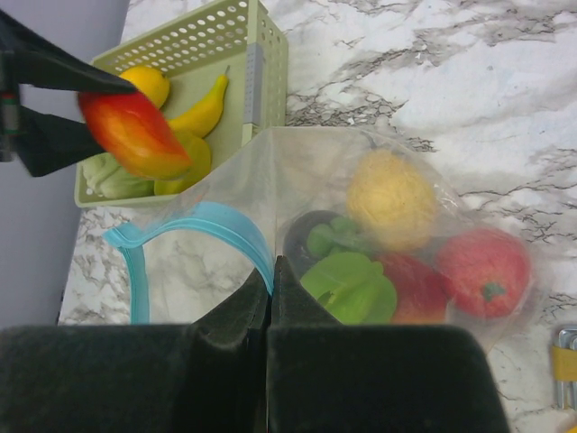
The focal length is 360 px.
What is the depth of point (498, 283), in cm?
24.8
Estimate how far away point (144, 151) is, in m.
0.271
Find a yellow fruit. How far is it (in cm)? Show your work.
Location: (390, 198)
Endpoints: (357, 167), (429, 236)
Size in the image = √((429 - 357)² + (236 - 167)²) = 100 px
Actual size ≈ 9.3 cm
Depth = focal length · actual size / size in the image = 360 · 9.3 / 100 = 33.5 cm
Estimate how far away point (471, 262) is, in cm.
26.1
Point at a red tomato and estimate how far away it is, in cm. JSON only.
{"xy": [481, 271], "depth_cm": 25.4}
